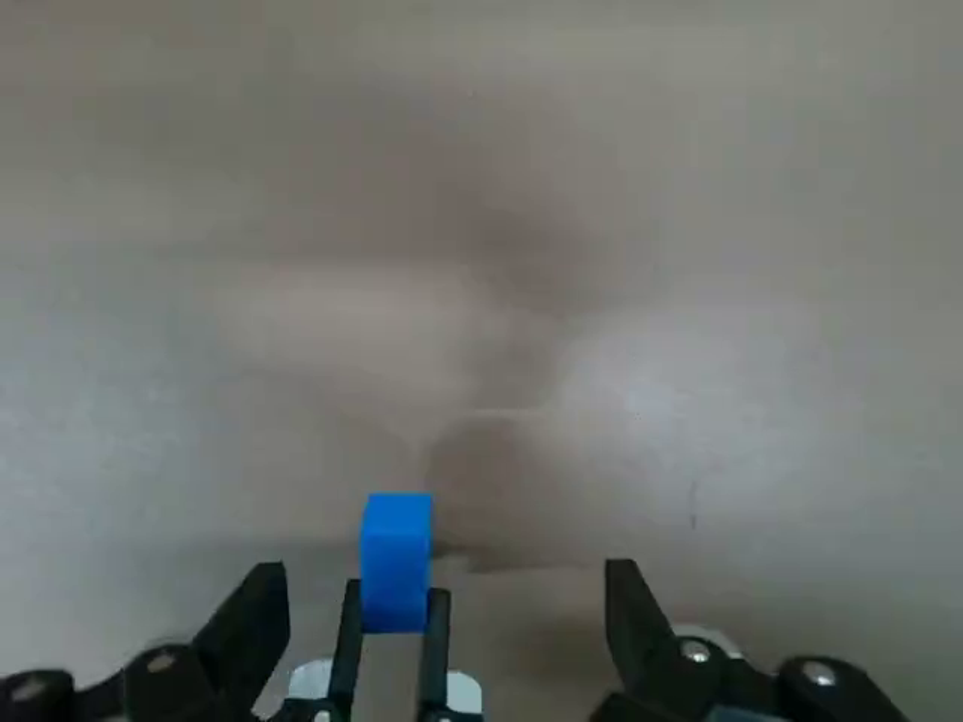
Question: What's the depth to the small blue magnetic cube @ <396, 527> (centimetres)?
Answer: Somewhere near 14 cm.

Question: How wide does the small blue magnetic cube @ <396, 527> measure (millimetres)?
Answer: 17 mm, roughly.

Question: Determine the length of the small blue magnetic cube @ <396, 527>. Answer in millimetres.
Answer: Roughly 34 mm.

